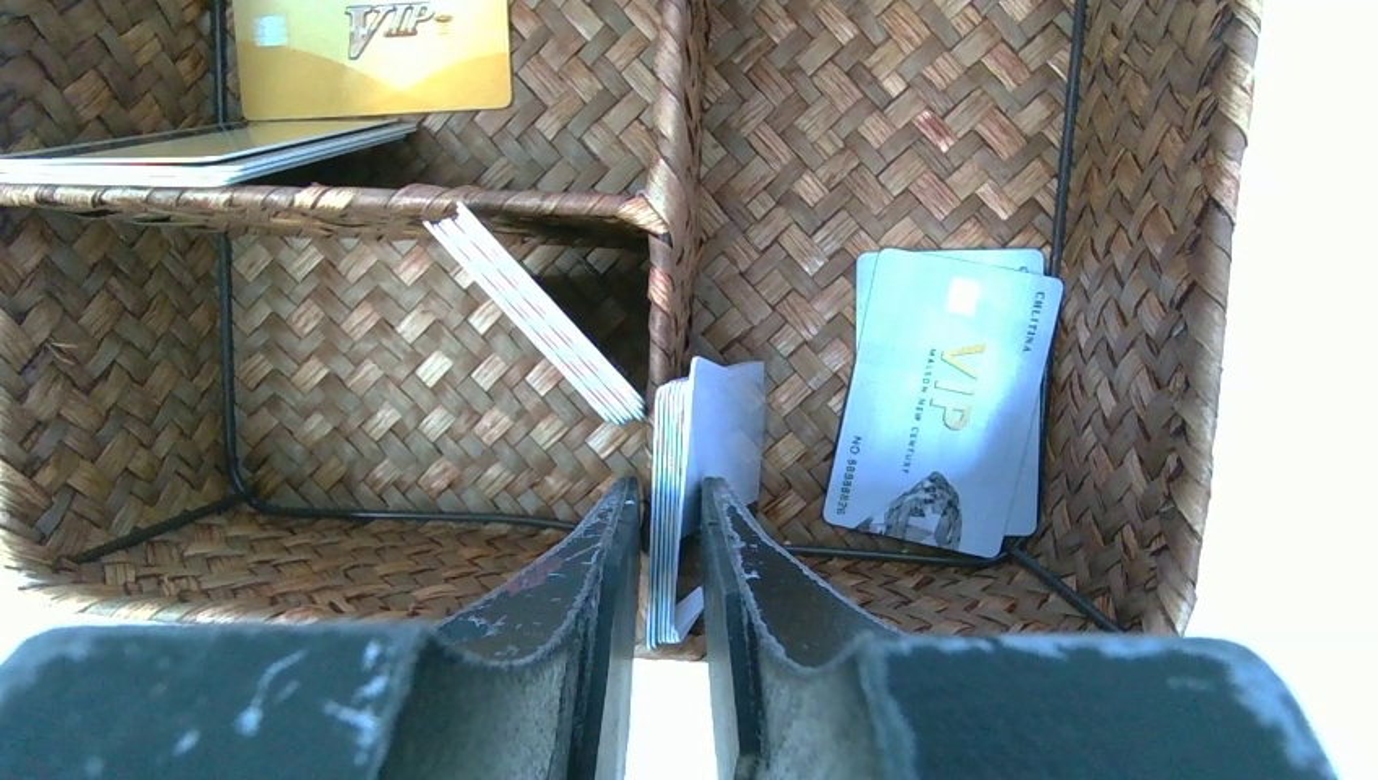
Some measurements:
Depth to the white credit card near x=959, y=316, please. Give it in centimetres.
The white credit card near x=959, y=316 sits about 20.7 centimetres away.

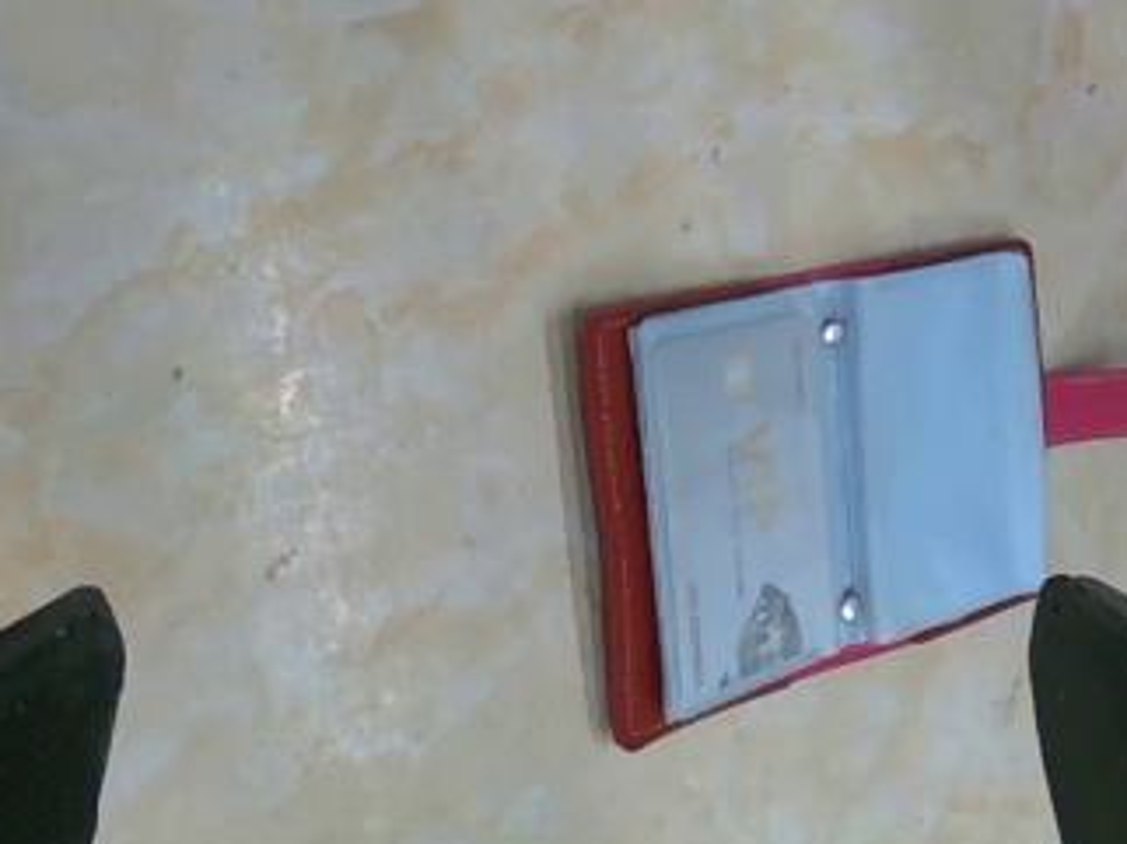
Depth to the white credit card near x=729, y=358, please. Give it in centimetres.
The white credit card near x=729, y=358 sits about 36.0 centimetres away.

